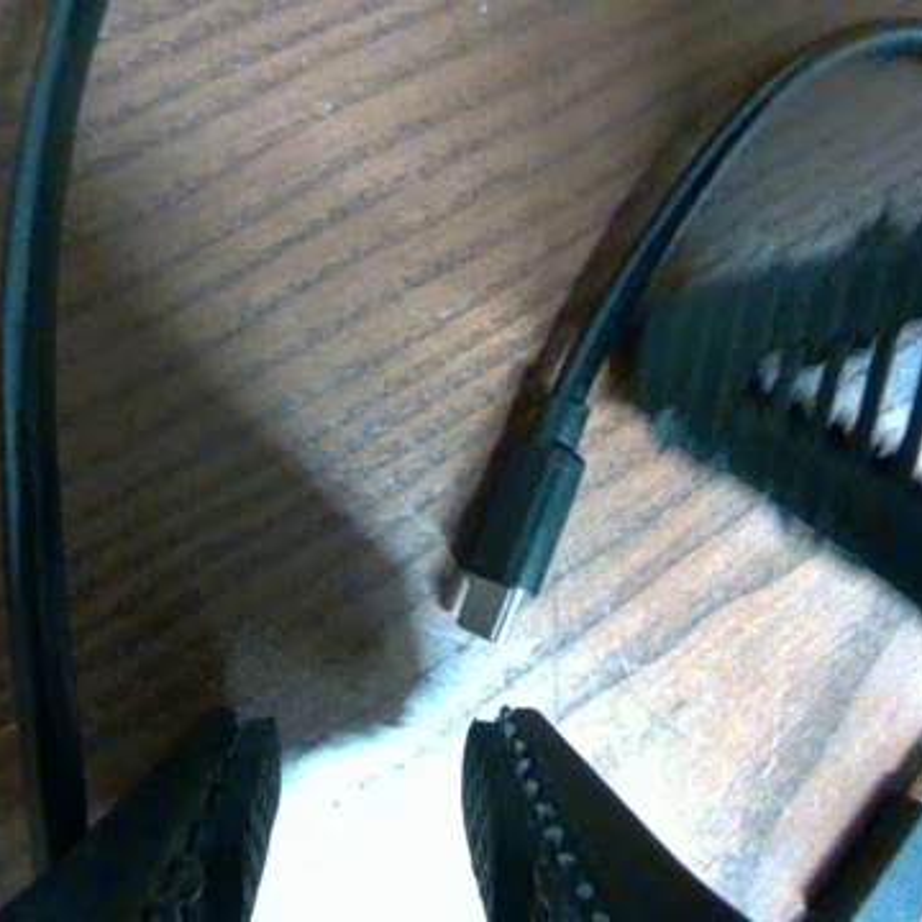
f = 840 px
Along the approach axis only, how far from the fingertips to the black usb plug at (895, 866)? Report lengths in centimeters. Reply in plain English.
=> To be level with the black usb plug at (895, 866), the gripper must still advance 2.8 centimeters.
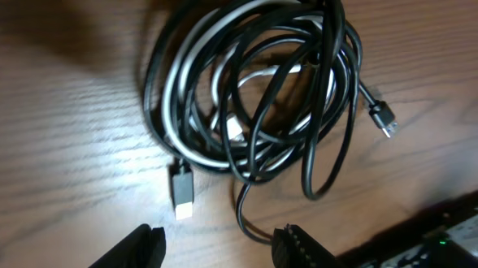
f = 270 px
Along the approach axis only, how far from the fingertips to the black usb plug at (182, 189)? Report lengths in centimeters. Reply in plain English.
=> To be level with the black usb plug at (182, 189), the gripper must still advance 7.4 centimeters.
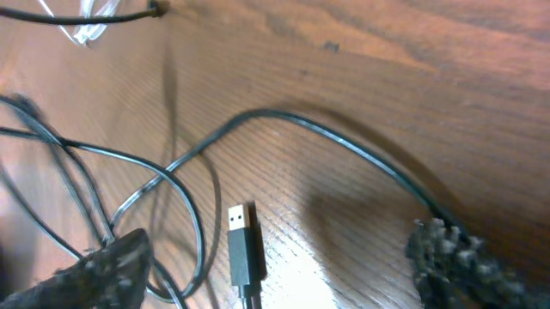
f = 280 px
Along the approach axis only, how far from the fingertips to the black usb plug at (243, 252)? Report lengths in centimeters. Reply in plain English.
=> To be level with the black usb plug at (243, 252), the gripper must still advance 3.5 centimeters.
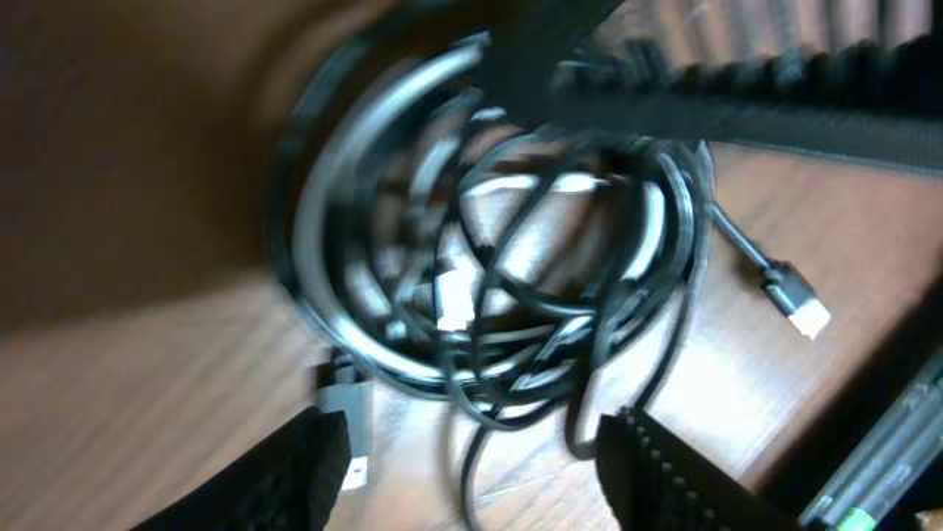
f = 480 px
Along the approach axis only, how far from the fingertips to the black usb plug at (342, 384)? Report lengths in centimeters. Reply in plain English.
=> To be level with the black usb plug at (342, 384), the gripper must still advance 4.2 centimeters.
